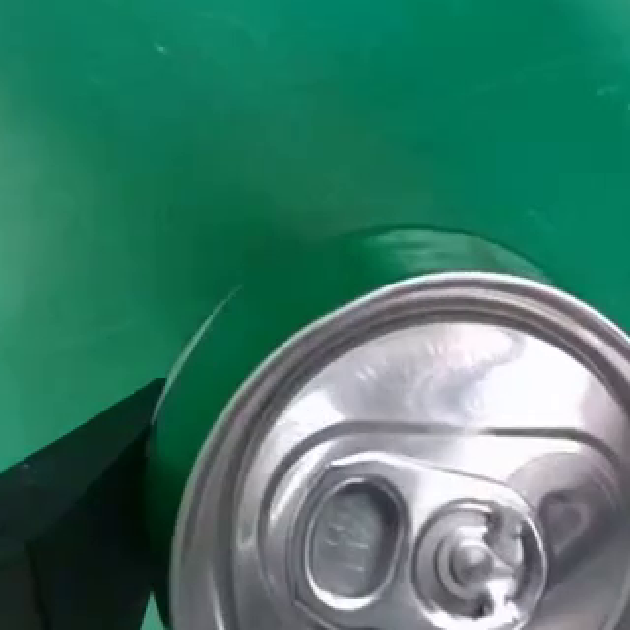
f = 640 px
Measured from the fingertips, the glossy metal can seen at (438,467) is 4 cm away.
